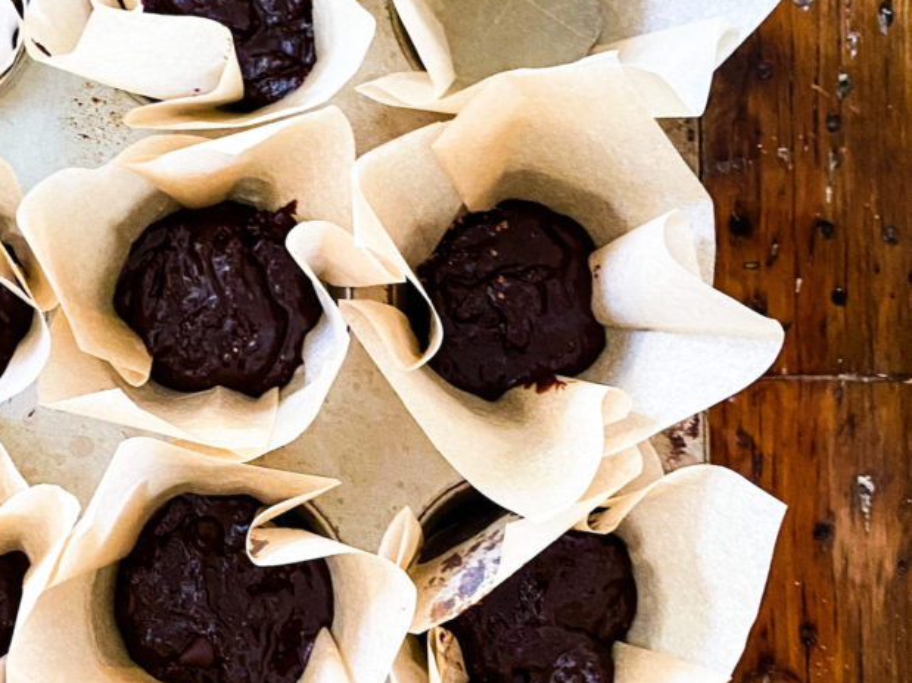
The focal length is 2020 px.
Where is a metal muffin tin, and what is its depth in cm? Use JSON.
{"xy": [351, 510], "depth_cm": 52.9}
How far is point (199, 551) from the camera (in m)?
0.501
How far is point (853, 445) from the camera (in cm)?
56.8
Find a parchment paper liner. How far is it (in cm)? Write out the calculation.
Position in the image: (632, 277)
Opposite edges: (495, 78), (613, 449)
Apparent size = √((613 - 495)² + (449 - 78)²) = 389 px
True size ≈ 9.4 cm
Depth = focal length · true size / apparent size = 2020 · 9.4 / 389 = 48.8 cm
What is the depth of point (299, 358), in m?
0.503
